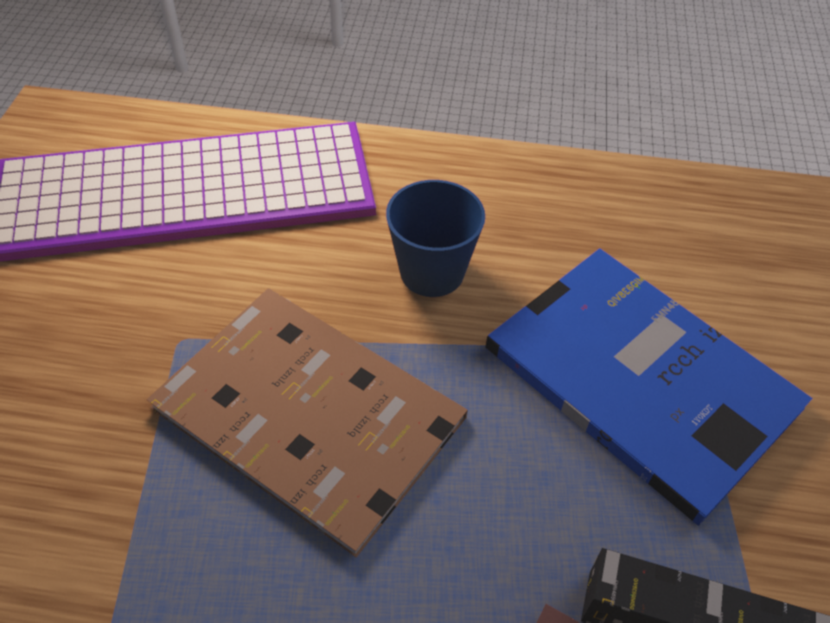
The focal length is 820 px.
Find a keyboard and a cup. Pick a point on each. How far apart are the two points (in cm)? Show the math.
Keyboard: at (181, 189), depth ≈ 79.0 cm
Cup: at (434, 227), depth ≈ 74.9 cm
Gap in the image plane ≈ 24.6 cm
Depth gap = 79.0 - 74.9 = 4.1 cm
Straight-line distance = sqrt(gap in the image plane^2 + depth gap^2) = sqrt(24.6^2 + 4.1^2) = 24.9 cm
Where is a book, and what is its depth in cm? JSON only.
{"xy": [310, 417], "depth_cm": 63.8}
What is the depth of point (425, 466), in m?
0.628
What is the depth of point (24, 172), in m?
0.795
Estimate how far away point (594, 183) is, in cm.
83.0
